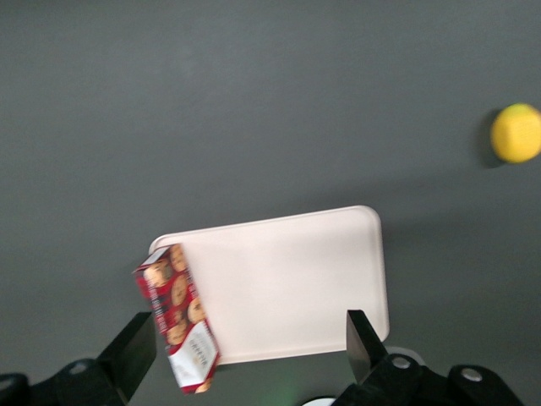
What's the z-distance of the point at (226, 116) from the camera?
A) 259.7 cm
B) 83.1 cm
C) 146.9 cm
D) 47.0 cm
D

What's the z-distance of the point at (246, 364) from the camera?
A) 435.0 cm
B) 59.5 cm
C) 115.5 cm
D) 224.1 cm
B

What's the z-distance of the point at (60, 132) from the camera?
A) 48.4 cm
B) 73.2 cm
A

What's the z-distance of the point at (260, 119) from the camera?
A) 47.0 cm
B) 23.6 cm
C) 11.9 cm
A

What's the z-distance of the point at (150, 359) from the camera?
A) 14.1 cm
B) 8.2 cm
A

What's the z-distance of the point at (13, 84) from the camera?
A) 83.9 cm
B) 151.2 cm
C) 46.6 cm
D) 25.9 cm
C

